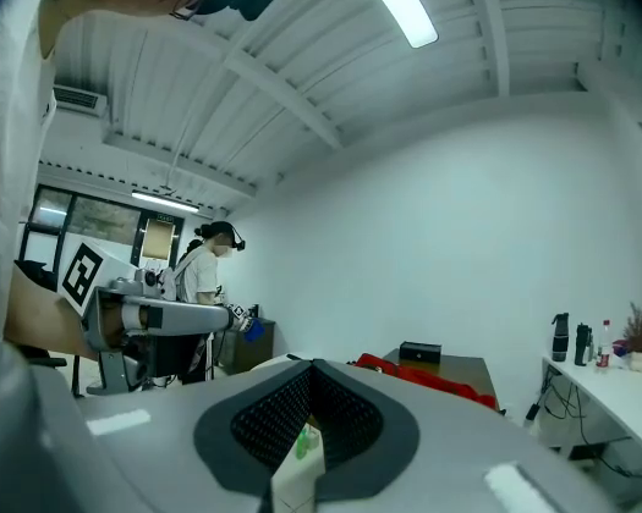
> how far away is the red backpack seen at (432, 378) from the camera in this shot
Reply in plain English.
The depth of the red backpack seen at (432, 378) is 1.5 feet.
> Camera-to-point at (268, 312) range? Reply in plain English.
The point at (268, 312) is at a depth of 7.2 feet.
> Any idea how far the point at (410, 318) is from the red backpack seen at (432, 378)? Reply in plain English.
The distance of the point at (410, 318) from the red backpack seen at (432, 378) is about 2.5 feet.
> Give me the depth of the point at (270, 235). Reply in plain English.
The distance between the camera and the point at (270, 235) comes out to 8.1 feet.
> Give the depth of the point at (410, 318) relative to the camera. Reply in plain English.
The distance between the camera and the point at (410, 318) comes out to 3.8 feet.
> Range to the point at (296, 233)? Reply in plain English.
From the lens, the point at (296, 233) is about 6.9 feet away.
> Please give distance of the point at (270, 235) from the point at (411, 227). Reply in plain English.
A string stretched from the point at (270, 235) to the point at (411, 227) would measure 5.9 feet.
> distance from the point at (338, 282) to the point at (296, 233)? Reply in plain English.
From the point at (338, 282) to the point at (296, 233) it is 2.7 feet.
